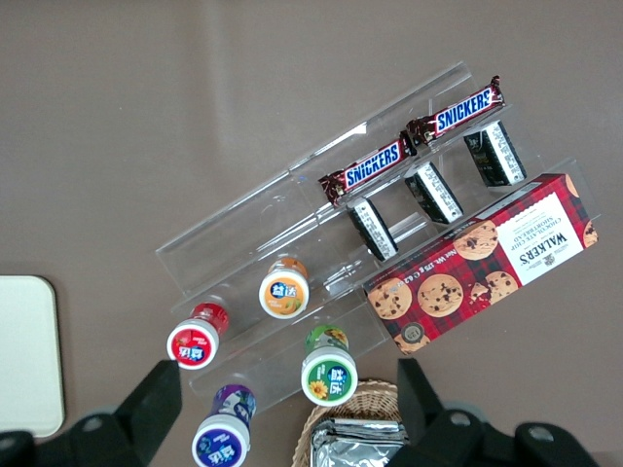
Please determine how far apart the surface at column 433, row 444 and the surface at column 320, row 215 are. Answer in a sentence. I'd say 49.5 centimeters.
Is the surface at column 433, row 444 nearer to the point the photo was taken from than the surface at column 186, row 310? Write 1 for yes and 0 for no. 1
Can you tell how far the surface at column 169, row 304 is from the camera? Tell me briefly. Estimated at 59.3 centimeters.
